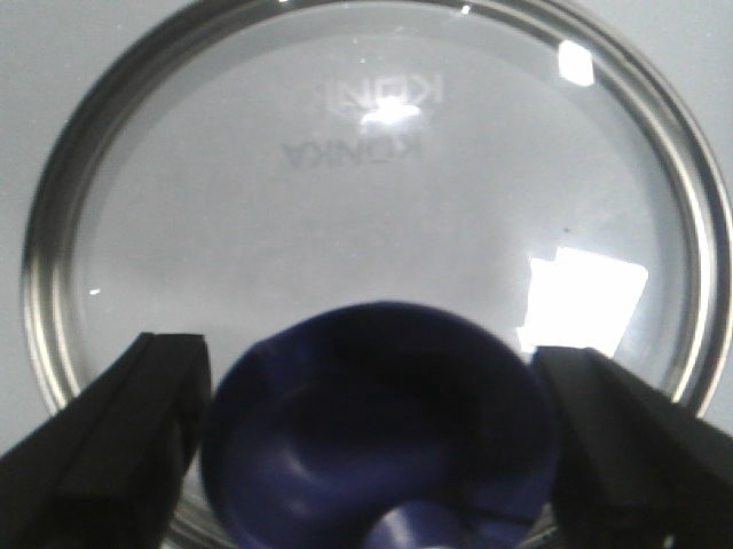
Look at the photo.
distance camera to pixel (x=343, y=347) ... 8.8 centimetres
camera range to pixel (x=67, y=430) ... 7.8 centimetres
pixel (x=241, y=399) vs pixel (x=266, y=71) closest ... pixel (x=241, y=399)
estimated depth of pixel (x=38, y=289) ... 14.7 centimetres
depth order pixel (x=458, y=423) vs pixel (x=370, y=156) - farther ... pixel (x=370, y=156)
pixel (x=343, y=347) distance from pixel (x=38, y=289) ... 10.1 centimetres
